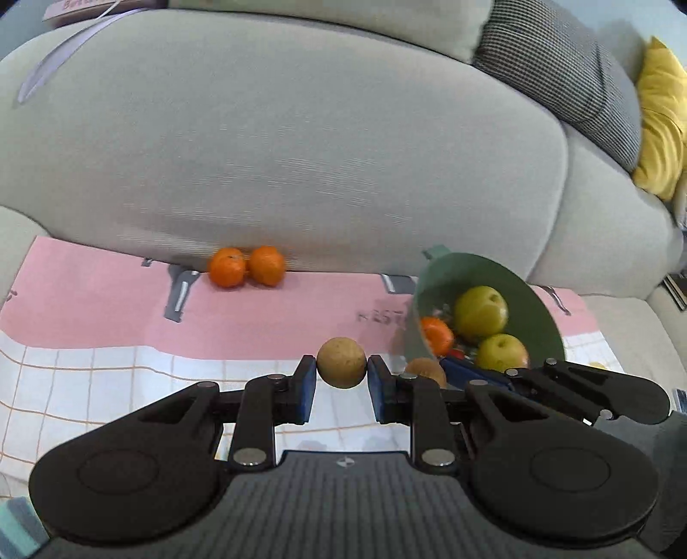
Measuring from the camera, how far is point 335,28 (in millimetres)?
265

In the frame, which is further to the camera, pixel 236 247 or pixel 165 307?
pixel 236 247

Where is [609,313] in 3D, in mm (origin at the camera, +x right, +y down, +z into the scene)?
(564, 58, 522)

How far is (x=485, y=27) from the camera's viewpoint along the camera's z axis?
1.057ft

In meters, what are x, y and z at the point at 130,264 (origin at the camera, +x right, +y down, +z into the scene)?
(-0.236, -0.024, 0.290)

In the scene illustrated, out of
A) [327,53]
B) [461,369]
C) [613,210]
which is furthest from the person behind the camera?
[613,210]

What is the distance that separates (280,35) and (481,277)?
1.138 ft

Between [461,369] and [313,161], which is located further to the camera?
[313,161]

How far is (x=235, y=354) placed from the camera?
27.1 centimetres

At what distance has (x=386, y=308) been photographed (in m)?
0.356

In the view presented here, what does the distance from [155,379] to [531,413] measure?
0.824 feet

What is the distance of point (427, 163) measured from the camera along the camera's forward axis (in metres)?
0.342

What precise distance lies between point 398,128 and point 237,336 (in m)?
0.269

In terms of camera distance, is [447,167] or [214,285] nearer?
[214,285]

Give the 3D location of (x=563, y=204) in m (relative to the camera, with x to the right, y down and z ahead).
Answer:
(0.352, -0.134, 0.429)

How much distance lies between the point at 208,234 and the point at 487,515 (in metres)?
0.342

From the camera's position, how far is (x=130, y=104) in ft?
0.744

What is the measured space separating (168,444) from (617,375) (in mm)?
187

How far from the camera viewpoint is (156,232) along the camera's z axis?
0.302 meters

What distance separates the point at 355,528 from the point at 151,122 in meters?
0.346

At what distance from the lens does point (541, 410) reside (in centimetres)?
7.2

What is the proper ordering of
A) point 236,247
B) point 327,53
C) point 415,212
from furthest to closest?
point 415,212, point 236,247, point 327,53

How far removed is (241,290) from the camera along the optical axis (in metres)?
0.325
